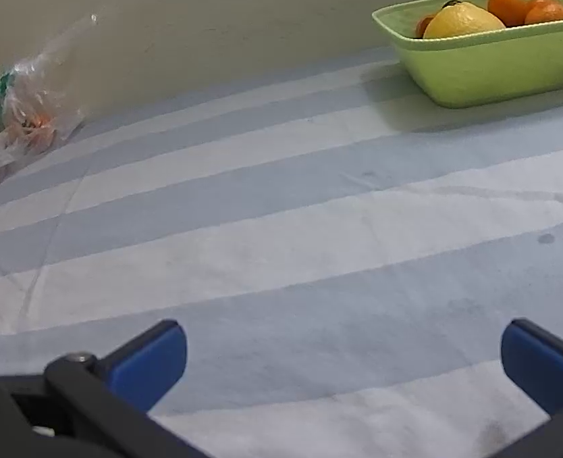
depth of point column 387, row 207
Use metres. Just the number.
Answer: 0.26
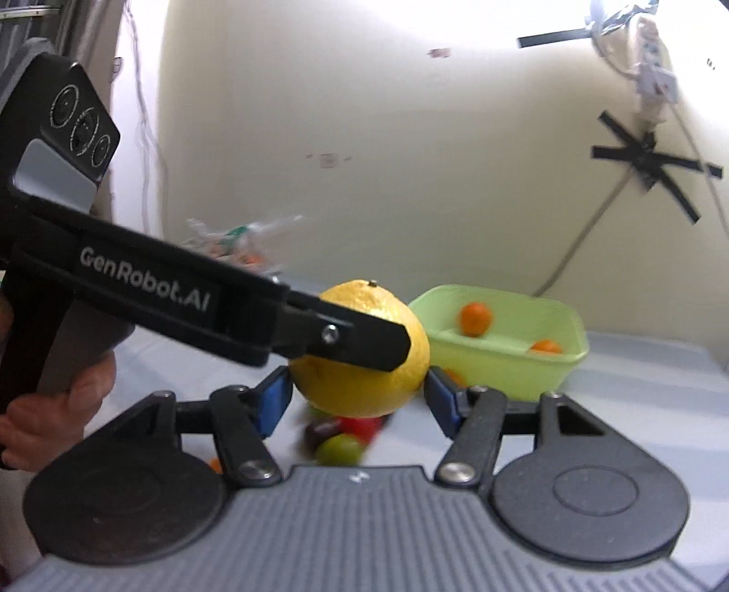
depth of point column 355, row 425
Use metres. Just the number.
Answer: 0.21
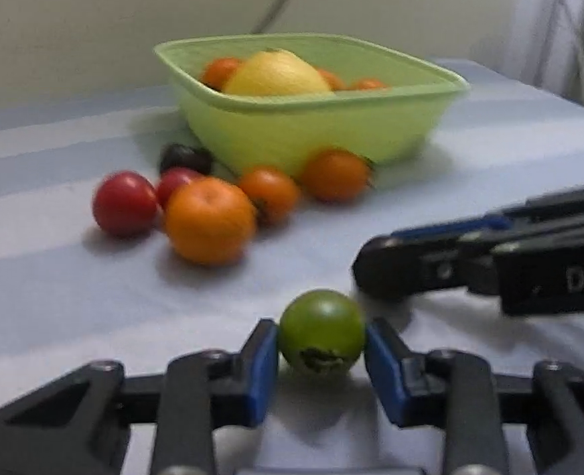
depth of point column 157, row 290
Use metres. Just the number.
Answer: 0.20
